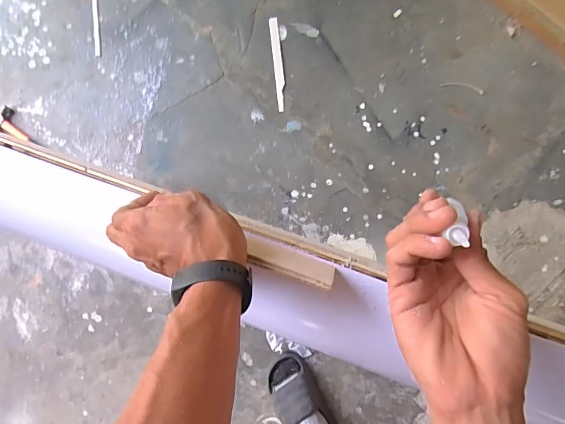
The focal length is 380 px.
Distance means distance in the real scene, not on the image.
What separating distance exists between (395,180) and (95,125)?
0.84 metres

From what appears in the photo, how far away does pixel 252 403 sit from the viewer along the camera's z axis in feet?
3.22

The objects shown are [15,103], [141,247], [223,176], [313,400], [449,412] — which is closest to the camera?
[449,412]

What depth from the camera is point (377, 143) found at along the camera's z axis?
3.166 ft

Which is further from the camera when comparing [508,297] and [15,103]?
[15,103]

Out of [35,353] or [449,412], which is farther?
[35,353]

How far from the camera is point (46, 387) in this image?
1052mm

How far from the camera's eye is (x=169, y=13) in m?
1.05

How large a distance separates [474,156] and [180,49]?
82.8 cm

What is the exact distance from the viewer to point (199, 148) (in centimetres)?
102.7

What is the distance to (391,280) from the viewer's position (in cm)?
26.0

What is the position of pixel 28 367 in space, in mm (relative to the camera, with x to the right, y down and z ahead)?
(-700, 428, 1041)

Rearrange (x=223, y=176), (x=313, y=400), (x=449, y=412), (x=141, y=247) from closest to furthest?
1. (x=449, y=412)
2. (x=141, y=247)
3. (x=313, y=400)
4. (x=223, y=176)

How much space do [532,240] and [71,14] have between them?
1399mm

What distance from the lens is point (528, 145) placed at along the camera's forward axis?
3.012 ft

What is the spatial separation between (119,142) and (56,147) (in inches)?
7.66

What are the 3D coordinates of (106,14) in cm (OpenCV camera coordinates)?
(-50.7, -56.9, 108.8)

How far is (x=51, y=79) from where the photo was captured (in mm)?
1094

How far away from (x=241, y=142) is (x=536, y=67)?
0.75 m

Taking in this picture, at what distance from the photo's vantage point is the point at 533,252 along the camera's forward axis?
2.981ft

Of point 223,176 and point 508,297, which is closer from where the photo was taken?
point 508,297

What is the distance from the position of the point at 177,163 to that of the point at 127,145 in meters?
0.15

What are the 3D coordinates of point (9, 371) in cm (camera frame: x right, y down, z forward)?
(-75.3, 44.1, 104.1)
